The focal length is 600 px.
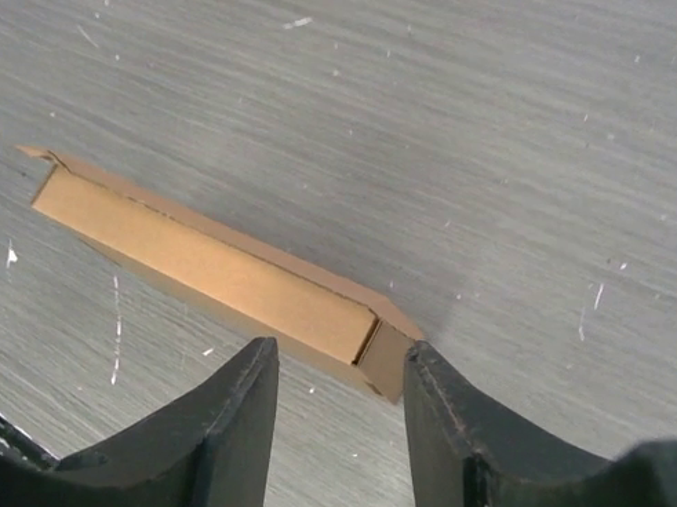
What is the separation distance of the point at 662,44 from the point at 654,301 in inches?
7.32

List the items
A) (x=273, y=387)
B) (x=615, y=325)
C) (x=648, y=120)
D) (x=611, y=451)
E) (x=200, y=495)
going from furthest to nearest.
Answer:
(x=648, y=120) → (x=615, y=325) → (x=611, y=451) → (x=273, y=387) → (x=200, y=495)

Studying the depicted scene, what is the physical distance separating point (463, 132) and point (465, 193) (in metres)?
0.047

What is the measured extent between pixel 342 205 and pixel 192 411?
33.6 centimetres

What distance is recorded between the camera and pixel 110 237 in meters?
0.296

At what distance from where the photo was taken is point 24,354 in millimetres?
439

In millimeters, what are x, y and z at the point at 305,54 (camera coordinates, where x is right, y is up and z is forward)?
(-26, 156, 476)

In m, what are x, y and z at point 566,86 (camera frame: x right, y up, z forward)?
(0.160, 0.117, 0.420)

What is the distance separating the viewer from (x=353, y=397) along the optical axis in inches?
14.86

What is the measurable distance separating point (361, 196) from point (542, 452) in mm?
355

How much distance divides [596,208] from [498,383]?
0.132 metres

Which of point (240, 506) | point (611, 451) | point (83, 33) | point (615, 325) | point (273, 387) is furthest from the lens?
point (83, 33)

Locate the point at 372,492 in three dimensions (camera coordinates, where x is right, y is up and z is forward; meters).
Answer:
(0.021, -0.146, 0.356)

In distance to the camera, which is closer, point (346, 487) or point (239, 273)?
point (239, 273)

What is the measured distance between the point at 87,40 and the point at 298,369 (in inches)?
14.00

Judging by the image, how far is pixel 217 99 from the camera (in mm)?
479

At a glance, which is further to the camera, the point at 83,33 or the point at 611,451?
the point at 83,33

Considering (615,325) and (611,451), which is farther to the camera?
(615,325)

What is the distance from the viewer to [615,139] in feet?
1.309

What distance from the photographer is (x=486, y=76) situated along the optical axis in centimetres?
43.6

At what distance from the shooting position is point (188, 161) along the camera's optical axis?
1.527ft

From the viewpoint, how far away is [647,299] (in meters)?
0.360

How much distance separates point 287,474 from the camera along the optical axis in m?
0.370
